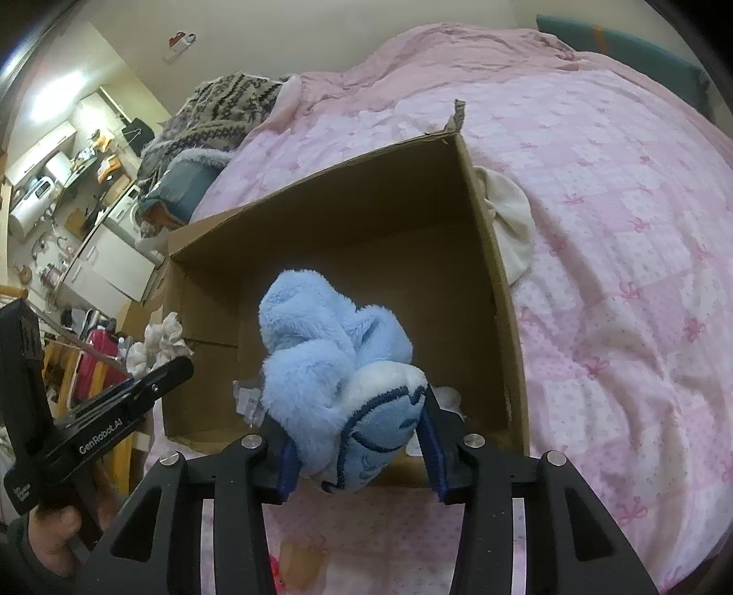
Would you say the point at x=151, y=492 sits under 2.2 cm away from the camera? no
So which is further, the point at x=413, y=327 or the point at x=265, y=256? The more distant is the point at x=265, y=256.
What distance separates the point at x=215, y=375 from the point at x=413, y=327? I'd say 21.5 cm.
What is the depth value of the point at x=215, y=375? About 27.3 cm.
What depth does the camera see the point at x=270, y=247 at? 25.4 cm.
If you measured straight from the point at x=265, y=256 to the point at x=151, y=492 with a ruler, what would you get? Around 25.0 cm, point to point.
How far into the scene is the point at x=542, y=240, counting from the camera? Depth: 23.9 cm.
